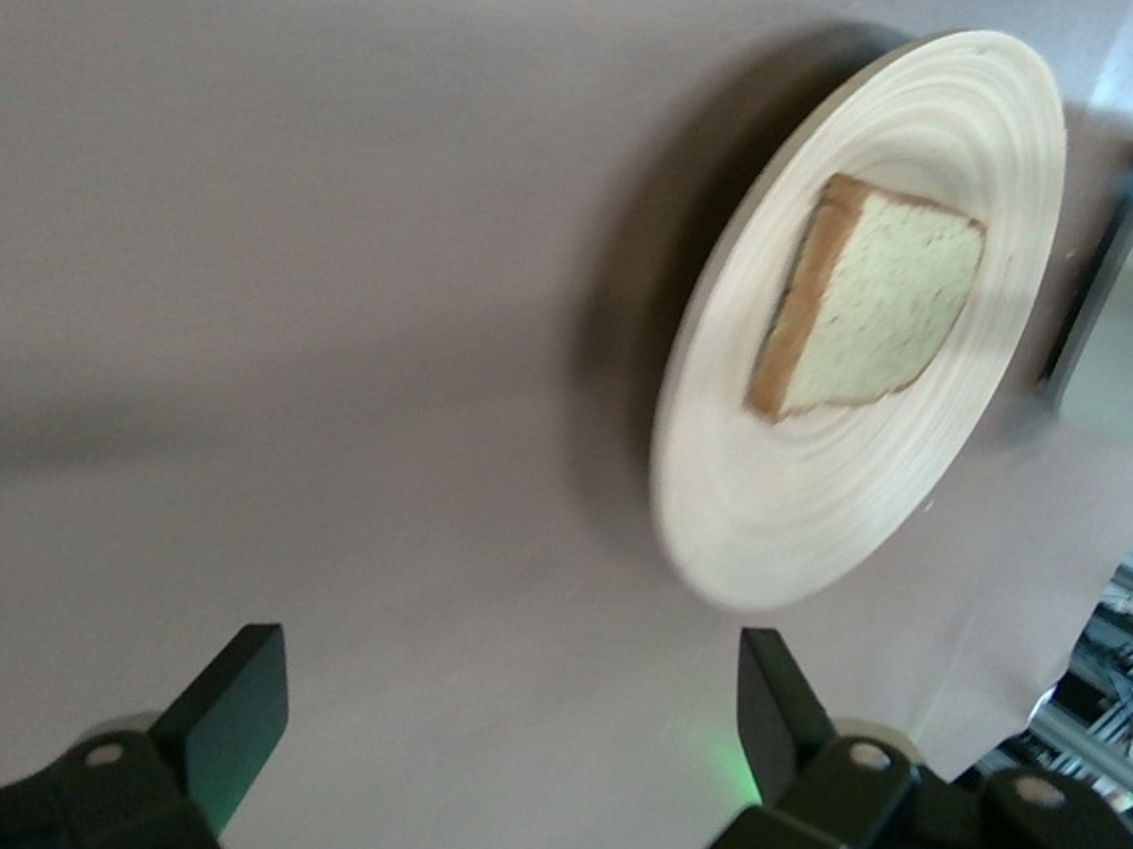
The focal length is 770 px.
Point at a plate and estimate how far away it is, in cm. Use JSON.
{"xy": [766, 510], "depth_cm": 40.9}
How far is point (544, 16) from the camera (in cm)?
24.0
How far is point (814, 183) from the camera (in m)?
0.310
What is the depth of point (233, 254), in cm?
21.5
